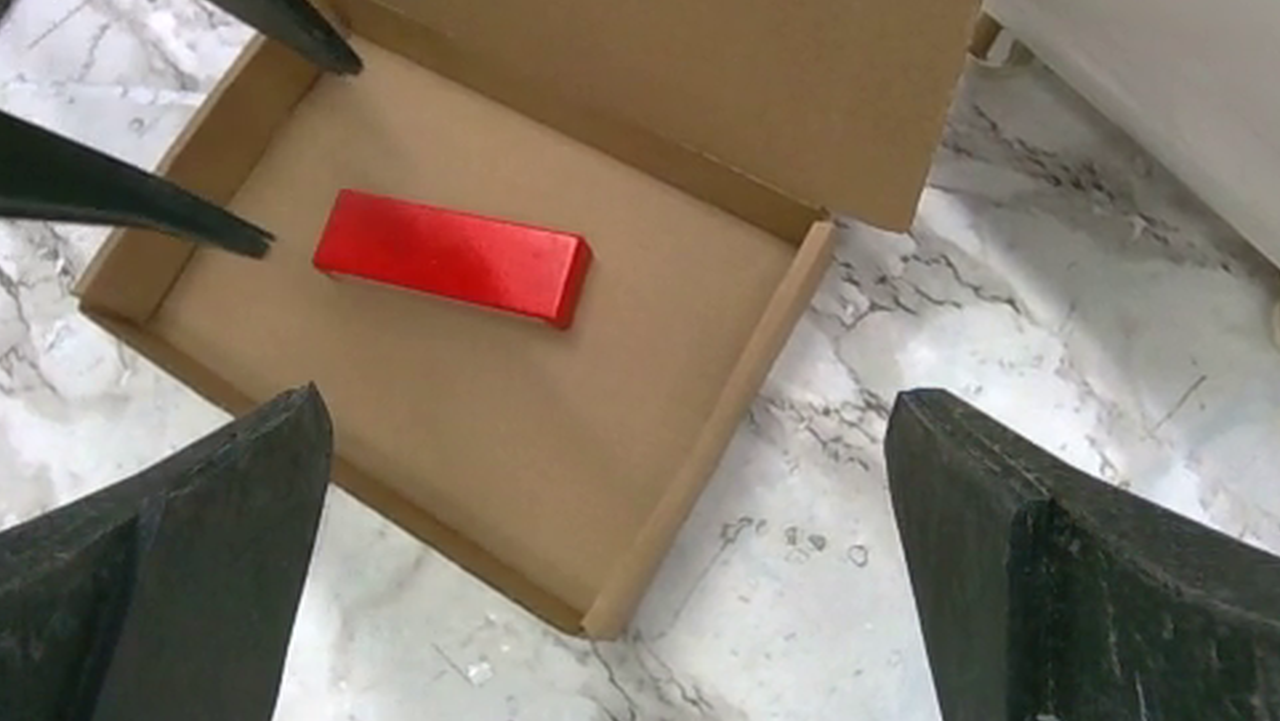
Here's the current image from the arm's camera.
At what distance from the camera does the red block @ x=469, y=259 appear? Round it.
about 33 cm

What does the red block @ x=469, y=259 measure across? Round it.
about 3 cm

